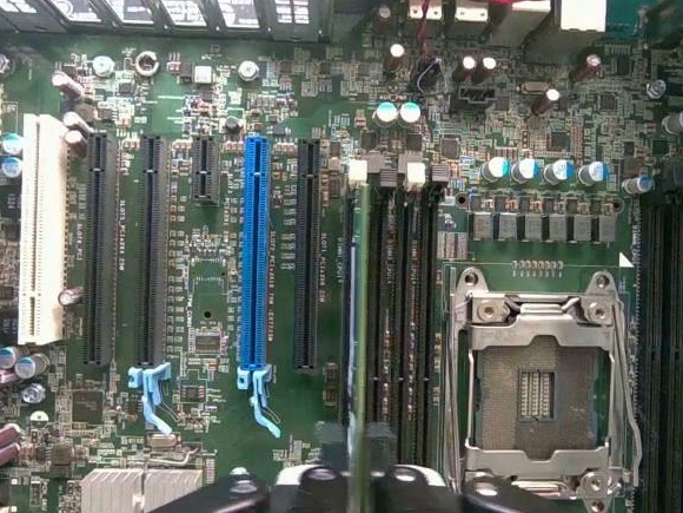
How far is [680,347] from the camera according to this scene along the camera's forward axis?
19.3 cm

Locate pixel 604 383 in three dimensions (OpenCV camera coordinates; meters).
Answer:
(0.109, 0.053, 0.192)

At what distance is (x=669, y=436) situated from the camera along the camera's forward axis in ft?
0.629

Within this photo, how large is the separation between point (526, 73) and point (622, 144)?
0.165ft

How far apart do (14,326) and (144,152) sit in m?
0.085

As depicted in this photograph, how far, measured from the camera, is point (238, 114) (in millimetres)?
188

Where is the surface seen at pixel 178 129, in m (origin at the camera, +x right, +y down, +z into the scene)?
(-0.066, -0.052, 0.187)

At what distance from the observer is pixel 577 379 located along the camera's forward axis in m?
0.191

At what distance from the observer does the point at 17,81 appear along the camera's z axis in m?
0.183

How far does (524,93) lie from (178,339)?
0.175 m

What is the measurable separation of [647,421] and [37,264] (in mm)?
250

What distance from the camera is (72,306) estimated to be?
182 millimetres

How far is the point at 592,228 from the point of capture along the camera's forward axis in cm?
19.1

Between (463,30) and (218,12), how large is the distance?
95 mm

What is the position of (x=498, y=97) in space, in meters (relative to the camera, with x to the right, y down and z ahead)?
(0.065, -0.066, 0.195)

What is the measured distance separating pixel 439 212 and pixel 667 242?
97mm

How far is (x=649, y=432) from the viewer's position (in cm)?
19.2

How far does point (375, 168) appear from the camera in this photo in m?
0.185
